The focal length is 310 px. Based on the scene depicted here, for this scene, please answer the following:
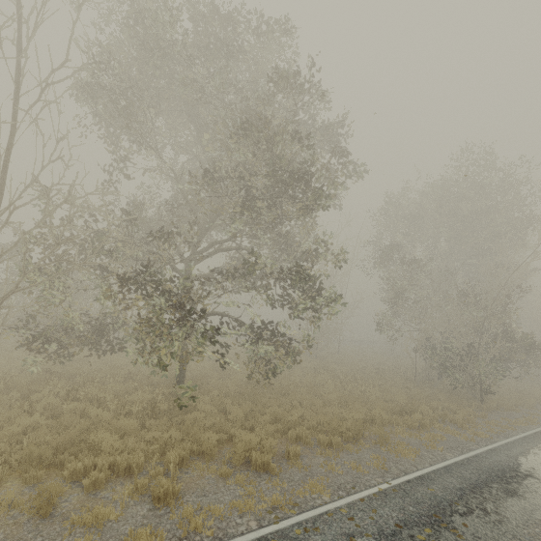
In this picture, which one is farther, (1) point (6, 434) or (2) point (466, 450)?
(2) point (466, 450)

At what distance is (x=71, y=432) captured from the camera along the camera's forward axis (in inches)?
312

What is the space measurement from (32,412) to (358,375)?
18.4 metres

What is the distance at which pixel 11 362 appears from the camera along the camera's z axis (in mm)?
14356

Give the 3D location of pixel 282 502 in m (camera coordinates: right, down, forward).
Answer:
(0.28, 5.17, 6.66)

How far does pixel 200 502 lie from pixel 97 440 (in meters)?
3.20

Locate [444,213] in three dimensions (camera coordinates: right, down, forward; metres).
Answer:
(12.85, -4.17, 22.71)

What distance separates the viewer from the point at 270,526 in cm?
564

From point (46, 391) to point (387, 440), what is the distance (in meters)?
12.1

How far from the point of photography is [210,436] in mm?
8759

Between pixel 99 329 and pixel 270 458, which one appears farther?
pixel 99 329

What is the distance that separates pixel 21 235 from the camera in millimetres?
8773

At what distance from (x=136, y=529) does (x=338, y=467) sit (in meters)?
5.41

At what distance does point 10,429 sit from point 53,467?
1.55 meters

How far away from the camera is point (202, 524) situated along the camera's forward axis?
5.61 metres

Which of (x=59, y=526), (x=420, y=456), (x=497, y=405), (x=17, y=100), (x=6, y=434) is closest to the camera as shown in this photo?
(x=59, y=526)

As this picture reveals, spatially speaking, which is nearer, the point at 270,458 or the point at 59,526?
the point at 59,526

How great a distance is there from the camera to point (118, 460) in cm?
710

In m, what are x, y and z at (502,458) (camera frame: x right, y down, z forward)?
(7.85, 6.36, 10.05)

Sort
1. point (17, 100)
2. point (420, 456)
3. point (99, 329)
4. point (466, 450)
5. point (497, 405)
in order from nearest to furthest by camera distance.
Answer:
point (17, 100) < point (420, 456) < point (466, 450) < point (99, 329) < point (497, 405)

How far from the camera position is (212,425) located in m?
10.0

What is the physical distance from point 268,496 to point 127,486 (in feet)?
9.96

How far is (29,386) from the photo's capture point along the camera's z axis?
11167mm
